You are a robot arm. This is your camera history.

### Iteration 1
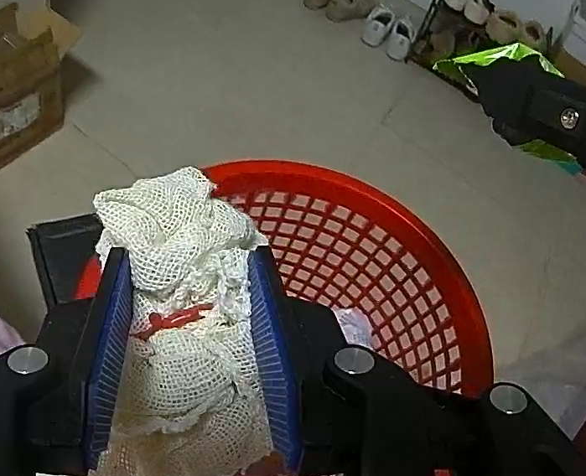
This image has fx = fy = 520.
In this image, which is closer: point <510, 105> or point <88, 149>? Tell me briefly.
The nearer one is point <510, 105>.
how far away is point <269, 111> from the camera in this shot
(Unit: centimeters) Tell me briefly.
Approximately 128.8 centimetres.

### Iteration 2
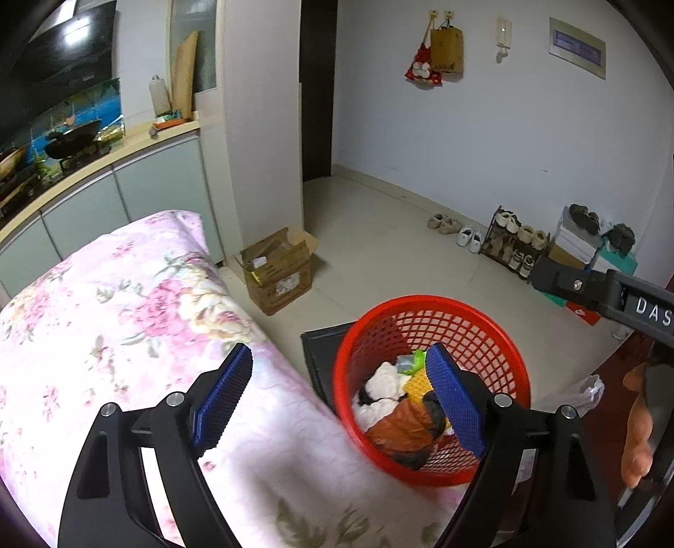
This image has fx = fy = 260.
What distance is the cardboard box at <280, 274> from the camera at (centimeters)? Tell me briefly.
It's 101.6 centimetres away.
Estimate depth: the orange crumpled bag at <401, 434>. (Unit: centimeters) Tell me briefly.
About 21.8 centimetres from the camera.
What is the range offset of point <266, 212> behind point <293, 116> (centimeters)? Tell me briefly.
17.9 centimetres farther.

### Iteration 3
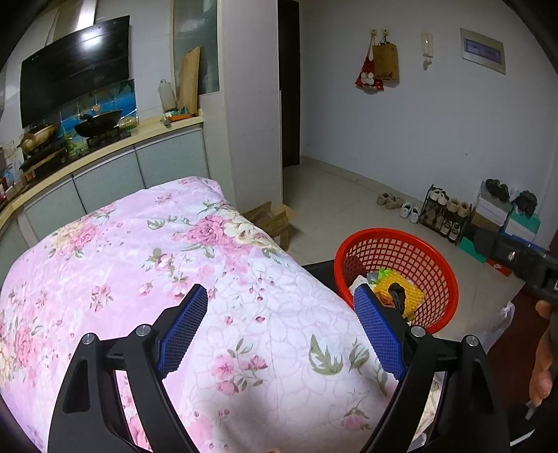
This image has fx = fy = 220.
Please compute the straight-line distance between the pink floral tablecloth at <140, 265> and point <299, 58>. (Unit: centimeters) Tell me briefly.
Just about 243.2 centimetres.
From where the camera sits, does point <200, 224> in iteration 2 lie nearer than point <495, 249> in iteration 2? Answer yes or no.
yes
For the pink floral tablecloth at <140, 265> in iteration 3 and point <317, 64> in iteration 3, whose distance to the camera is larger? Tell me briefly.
Point <317, 64> in iteration 3 is the farther one.

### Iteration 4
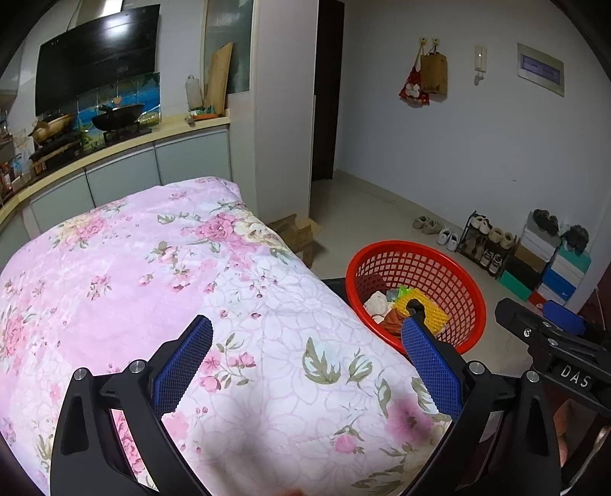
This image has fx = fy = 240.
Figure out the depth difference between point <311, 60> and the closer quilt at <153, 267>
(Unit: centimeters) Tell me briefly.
Close to 55.9 centimetres.
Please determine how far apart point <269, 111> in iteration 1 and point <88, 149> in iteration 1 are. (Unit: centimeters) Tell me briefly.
I get 47.0 centimetres.
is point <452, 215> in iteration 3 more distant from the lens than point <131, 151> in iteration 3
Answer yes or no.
yes
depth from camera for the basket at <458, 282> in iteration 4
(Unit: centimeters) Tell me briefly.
Somewhere near 31.1 centimetres.
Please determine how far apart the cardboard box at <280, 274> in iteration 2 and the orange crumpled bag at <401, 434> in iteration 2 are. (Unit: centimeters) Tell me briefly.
About 86.5 centimetres, straight-line.
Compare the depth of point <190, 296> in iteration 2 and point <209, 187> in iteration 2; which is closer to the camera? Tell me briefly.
Closer: point <190, 296> in iteration 2
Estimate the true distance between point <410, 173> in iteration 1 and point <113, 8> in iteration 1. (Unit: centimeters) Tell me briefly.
About 98.1 centimetres, straight-line.
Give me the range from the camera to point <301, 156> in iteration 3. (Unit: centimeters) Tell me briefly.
It's 247.7 centimetres away.
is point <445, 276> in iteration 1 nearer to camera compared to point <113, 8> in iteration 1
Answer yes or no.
yes
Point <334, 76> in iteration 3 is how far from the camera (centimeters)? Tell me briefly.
Depth: 162.5 centimetres.
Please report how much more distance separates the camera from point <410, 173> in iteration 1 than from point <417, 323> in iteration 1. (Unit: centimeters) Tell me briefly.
100.6 centimetres, approximately.
